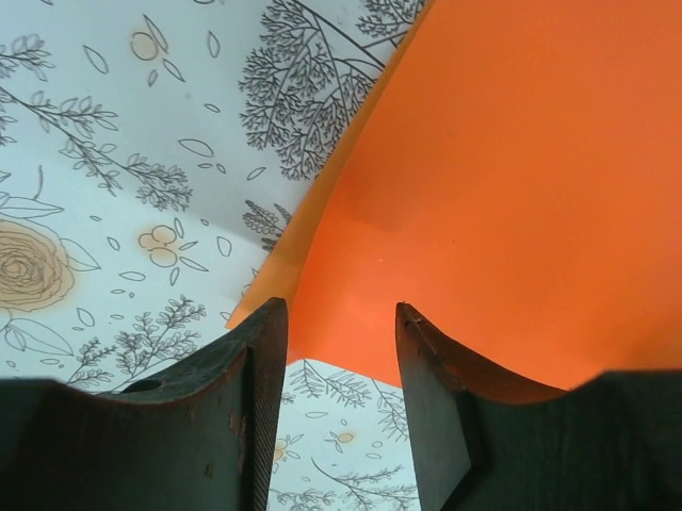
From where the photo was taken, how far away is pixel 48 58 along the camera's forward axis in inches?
4.63

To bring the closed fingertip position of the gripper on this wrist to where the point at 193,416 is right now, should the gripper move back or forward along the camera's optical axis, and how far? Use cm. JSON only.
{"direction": "back", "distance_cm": 7.6}

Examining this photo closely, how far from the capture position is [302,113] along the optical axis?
0.456 ft

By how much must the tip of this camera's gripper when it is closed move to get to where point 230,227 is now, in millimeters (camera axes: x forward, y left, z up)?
(6, 41, 30)

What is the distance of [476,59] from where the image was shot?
14.0 cm

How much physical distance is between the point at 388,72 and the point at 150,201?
92 mm

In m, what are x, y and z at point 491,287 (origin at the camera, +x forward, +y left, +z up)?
(0.196, -0.073, -0.015)

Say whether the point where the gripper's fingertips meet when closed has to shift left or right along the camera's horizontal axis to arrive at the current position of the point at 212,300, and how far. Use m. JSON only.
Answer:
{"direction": "left", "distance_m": 0.052}

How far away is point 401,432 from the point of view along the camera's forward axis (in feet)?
0.801

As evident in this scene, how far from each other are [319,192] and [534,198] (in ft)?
0.301

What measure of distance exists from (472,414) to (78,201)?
13.8 centimetres

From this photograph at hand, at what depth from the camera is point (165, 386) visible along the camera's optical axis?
0.247 feet

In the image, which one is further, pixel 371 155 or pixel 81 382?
pixel 81 382

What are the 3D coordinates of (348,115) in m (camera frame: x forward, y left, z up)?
(0.142, -0.004, 0.048)

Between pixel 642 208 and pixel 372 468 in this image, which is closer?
pixel 642 208

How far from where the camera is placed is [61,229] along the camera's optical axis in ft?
0.472

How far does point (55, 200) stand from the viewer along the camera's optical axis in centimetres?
13.9

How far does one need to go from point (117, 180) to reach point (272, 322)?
70 mm

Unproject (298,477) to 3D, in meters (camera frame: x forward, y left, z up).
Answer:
(0.248, 0.023, -0.133)

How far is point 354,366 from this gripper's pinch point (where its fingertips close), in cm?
6.8

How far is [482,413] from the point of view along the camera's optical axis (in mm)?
71

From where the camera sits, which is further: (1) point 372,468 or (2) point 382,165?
(1) point 372,468

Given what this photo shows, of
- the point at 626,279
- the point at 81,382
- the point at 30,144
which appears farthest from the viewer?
the point at 626,279

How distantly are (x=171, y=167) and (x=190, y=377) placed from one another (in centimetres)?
8.4

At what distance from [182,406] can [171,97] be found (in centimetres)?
10.1

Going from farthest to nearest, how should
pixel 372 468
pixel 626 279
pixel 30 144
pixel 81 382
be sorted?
pixel 372 468, pixel 626 279, pixel 81 382, pixel 30 144

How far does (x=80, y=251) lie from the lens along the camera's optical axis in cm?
15.0
